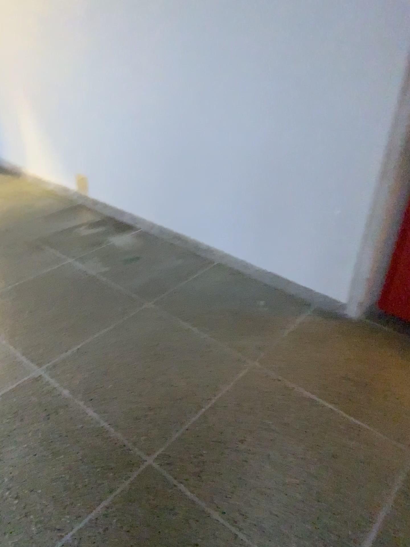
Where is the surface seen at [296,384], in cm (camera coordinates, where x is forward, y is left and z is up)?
(199, -41, -51)

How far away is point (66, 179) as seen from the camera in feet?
11.9

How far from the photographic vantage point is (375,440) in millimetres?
1752

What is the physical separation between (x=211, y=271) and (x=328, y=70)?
128cm

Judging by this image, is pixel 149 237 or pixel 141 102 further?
pixel 149 237

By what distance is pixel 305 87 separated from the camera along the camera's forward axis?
211 cm

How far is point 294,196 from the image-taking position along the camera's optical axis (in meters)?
2.38

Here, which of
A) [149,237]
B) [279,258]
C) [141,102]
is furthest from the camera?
[149,237]

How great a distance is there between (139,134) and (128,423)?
6.15 ft

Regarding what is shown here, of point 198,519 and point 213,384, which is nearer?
point 198,519

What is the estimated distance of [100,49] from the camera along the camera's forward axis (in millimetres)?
2865

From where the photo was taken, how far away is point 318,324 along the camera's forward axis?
2.37 metres

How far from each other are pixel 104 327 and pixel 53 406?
53 cm

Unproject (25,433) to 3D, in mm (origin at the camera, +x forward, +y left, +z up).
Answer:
(1707, 673, -626)

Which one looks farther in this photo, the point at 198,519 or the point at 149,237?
the point at 149,237

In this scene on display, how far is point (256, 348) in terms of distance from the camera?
7.18 feet

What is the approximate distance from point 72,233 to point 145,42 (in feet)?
4.32

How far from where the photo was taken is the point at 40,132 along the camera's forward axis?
142 inches

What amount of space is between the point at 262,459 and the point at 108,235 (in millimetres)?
1954

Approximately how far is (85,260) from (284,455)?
1.72 meters

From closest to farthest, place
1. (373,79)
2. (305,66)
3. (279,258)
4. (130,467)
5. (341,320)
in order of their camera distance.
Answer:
(130,467), (373,79), (305,66), (341,320), (279,258)

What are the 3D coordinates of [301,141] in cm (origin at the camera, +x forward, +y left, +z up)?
(223, -48, 62)

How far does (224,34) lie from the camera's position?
2.28 meters
